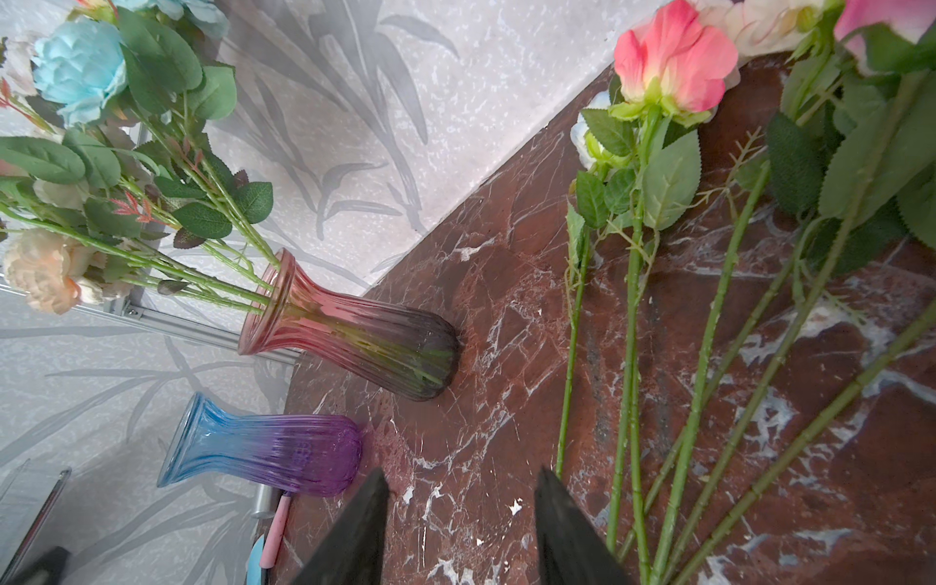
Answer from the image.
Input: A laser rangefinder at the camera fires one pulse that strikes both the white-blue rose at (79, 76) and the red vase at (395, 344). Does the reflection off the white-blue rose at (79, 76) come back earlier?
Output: yes
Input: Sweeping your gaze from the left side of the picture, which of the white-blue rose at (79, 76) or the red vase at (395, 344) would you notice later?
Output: the red vase
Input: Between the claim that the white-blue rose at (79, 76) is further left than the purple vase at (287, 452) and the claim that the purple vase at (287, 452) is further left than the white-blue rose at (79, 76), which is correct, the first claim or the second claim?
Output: the first claim
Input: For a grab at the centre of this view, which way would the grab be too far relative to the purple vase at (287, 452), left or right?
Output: right
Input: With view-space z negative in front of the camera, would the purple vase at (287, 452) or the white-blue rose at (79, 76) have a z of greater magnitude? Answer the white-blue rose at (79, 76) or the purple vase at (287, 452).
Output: the purple vase
